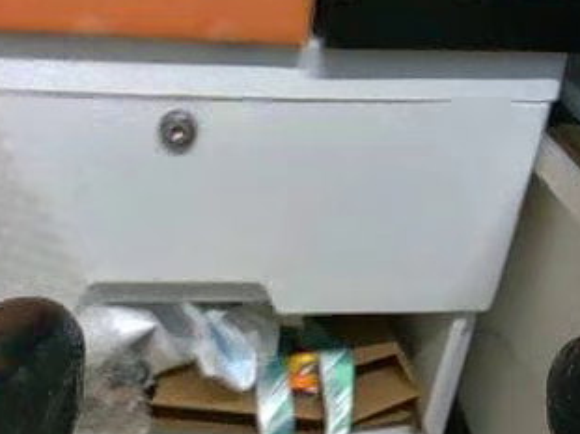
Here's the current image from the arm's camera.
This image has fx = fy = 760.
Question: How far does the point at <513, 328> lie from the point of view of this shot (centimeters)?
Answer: 51.3 cm

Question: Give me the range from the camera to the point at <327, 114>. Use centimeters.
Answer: 43.3 cm

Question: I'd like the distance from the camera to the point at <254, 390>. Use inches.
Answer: 21.3 in

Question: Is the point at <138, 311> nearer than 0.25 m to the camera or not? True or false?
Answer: False

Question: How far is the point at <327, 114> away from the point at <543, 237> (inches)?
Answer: 6.2 in

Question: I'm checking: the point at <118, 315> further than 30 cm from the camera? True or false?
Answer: True

